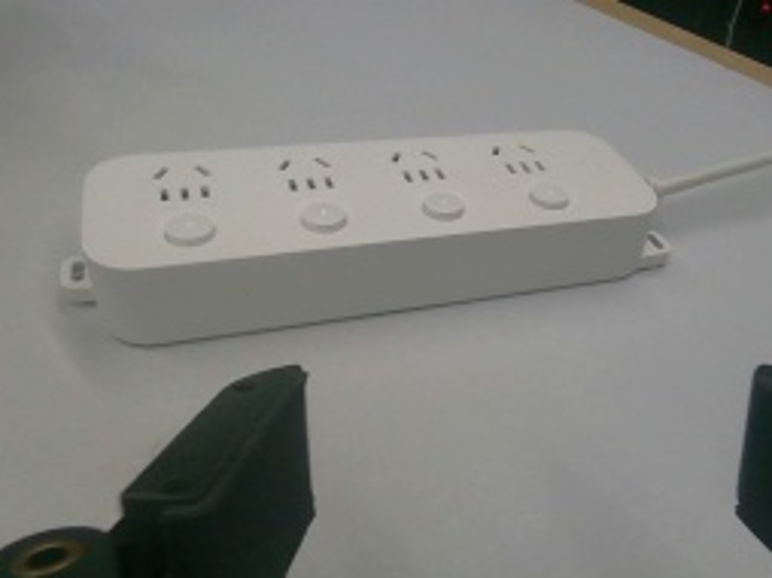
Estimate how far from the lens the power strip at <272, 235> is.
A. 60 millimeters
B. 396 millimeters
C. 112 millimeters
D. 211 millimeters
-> D
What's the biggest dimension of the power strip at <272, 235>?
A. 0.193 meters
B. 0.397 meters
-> A
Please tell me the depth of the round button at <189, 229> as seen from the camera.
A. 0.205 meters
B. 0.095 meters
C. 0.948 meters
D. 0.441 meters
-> A
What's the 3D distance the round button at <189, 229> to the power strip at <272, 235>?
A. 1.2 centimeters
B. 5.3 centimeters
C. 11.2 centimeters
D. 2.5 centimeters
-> D
